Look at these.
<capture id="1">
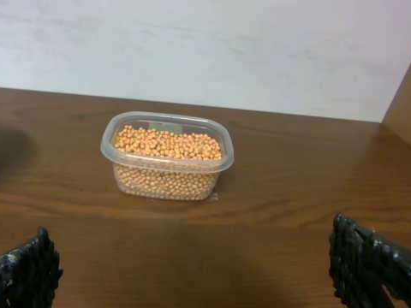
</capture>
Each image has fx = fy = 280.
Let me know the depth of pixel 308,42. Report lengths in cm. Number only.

57.0

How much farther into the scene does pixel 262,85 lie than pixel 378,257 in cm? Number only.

53.2

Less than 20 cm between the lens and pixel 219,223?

No.

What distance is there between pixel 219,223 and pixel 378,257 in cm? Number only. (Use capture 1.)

26.6

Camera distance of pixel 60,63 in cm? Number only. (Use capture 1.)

53.3

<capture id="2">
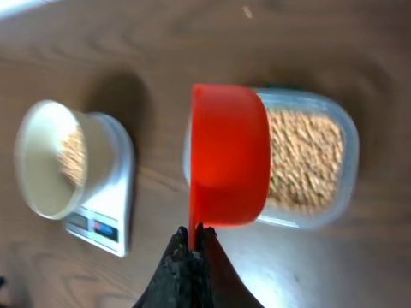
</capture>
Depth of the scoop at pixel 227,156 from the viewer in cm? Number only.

9.6

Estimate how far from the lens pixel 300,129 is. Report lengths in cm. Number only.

26.8

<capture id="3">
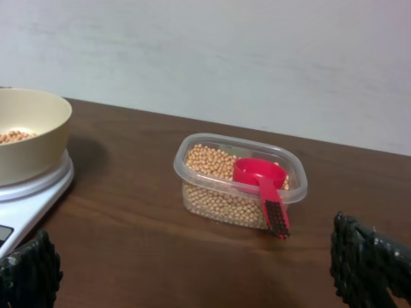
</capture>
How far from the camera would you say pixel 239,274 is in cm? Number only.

29.2

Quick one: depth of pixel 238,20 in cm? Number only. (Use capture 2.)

35.7

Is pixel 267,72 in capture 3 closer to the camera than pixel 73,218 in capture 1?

No.

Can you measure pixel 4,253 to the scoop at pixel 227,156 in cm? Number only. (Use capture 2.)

79.5

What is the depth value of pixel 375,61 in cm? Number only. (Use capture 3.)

53.2

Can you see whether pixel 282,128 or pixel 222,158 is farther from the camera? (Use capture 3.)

pixel 282,128

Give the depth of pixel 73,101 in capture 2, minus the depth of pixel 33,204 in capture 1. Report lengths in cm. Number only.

21.1

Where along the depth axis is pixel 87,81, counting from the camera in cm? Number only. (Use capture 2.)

50.0

